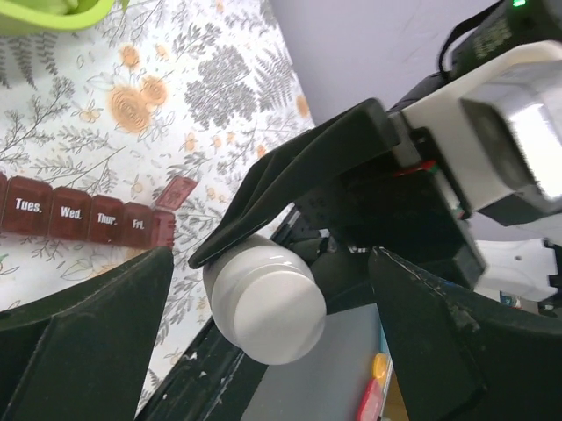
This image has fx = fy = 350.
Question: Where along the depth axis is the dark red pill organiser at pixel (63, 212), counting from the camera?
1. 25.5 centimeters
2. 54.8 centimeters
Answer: 1

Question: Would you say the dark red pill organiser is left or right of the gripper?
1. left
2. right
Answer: 1

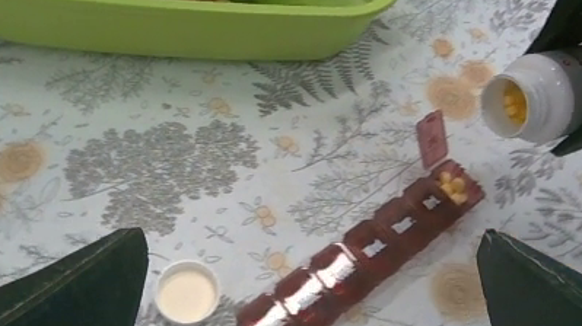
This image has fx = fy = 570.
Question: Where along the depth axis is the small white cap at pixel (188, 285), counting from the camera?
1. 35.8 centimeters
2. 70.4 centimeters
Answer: 1

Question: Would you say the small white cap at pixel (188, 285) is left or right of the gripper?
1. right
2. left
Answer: 2

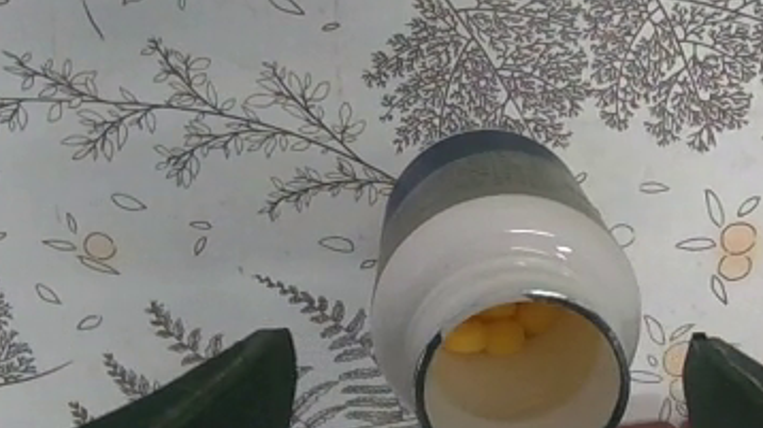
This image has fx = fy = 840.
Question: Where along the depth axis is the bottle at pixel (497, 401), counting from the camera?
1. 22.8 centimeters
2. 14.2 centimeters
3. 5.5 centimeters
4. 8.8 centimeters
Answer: 2

